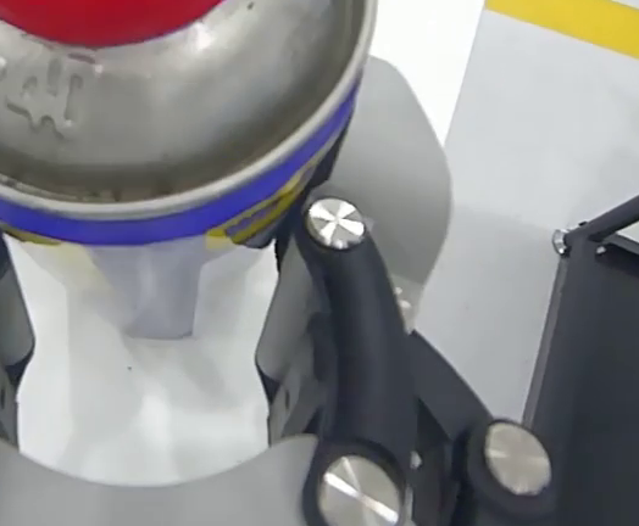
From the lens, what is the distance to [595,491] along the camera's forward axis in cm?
76.4

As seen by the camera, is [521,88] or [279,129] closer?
[279,129]

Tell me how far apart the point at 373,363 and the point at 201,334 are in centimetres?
14.0

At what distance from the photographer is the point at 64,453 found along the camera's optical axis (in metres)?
0.198

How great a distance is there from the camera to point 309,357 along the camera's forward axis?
0.085 metres

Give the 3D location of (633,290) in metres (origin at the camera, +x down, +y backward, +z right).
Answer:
(0.027, -0.800, 0.358)

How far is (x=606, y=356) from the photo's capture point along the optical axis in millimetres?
785

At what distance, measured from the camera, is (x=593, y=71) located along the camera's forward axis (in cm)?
93.0

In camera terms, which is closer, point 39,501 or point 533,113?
point 39,501

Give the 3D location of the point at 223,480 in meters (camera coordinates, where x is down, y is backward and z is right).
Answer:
(0.022, -0.067, -0.010)

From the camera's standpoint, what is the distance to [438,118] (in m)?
0.234

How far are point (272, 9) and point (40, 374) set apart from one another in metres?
0.178

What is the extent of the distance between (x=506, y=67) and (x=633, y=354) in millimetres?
408

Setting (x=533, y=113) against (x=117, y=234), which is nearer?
(x=117, y=234)

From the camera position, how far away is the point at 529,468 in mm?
82

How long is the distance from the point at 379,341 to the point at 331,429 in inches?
0.50

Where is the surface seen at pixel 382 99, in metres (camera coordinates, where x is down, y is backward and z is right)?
(-0.027, -0.102, 0.011)

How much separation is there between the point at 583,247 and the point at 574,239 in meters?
0.020

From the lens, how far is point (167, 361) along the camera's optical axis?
20.6 centimetres

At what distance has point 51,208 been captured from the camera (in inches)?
2.51

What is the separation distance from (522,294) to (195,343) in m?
0.697
